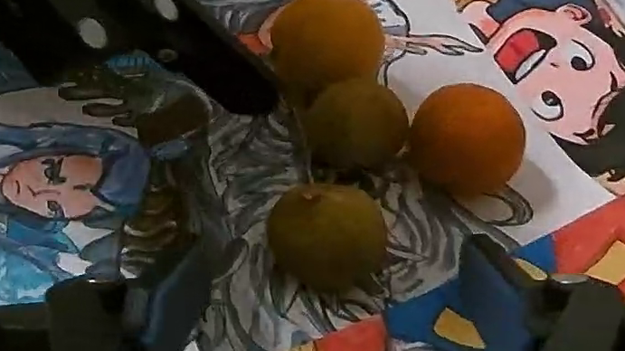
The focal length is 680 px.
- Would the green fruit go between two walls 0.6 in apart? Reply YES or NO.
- NO
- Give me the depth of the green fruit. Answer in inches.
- 6.2 in
